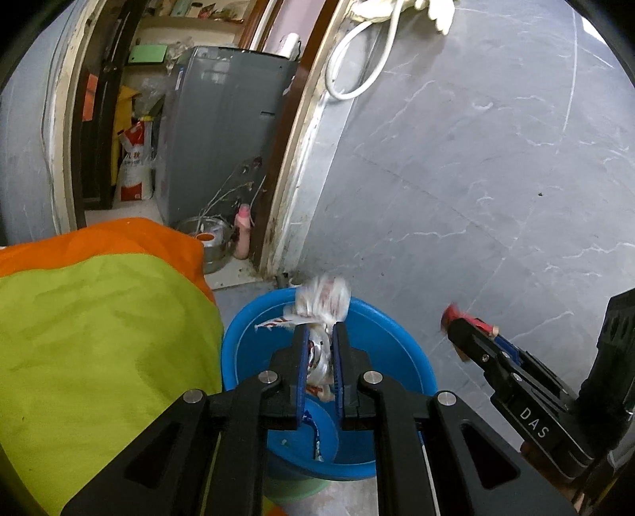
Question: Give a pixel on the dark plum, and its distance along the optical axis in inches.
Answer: I can't spot any dark plum.

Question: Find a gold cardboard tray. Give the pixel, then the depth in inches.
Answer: This image doesn't seem to have a gold cardboard tray in it.

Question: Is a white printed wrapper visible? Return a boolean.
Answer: True

